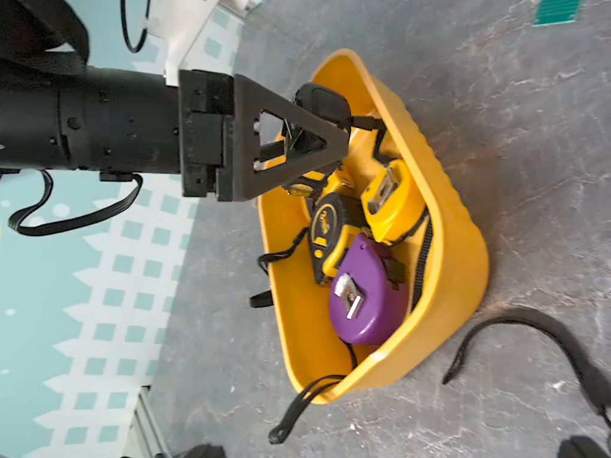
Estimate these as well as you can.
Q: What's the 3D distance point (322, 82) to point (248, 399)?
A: ~33.7 centimeters
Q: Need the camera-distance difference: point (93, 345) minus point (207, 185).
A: Point (93, 345) is 55.8 centimeters farther back.
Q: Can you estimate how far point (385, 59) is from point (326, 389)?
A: Roughly 29.6 centimeters.
